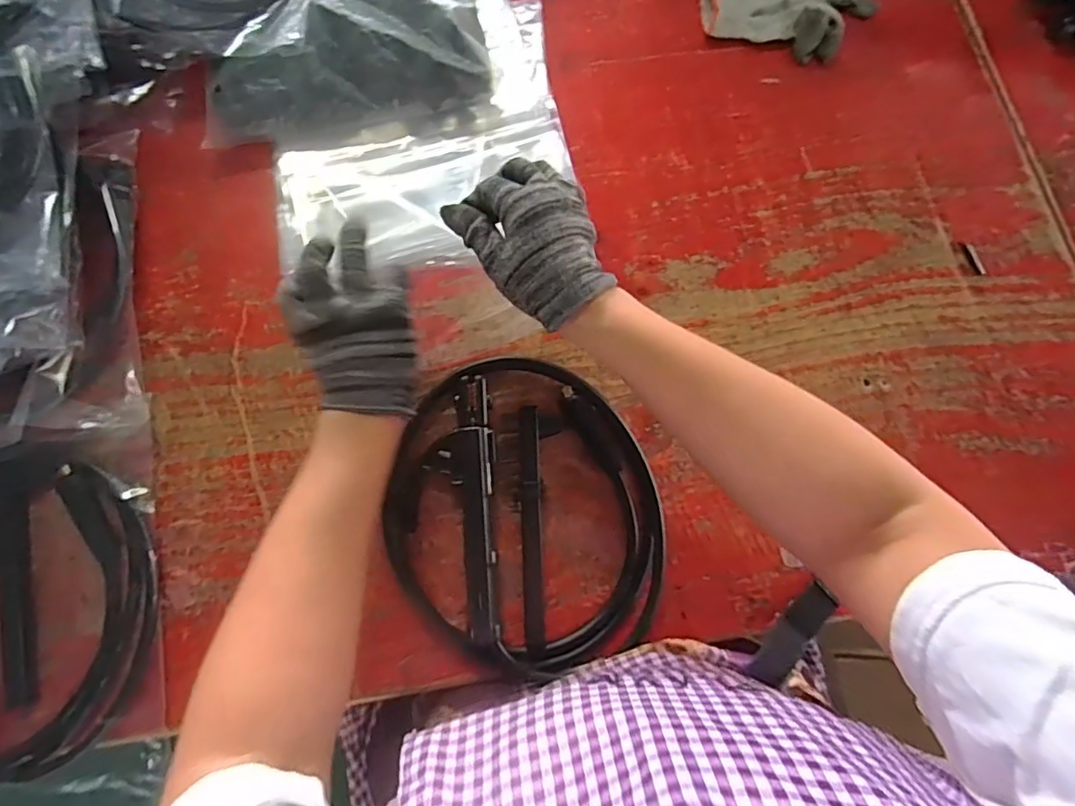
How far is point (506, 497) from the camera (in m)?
0.44
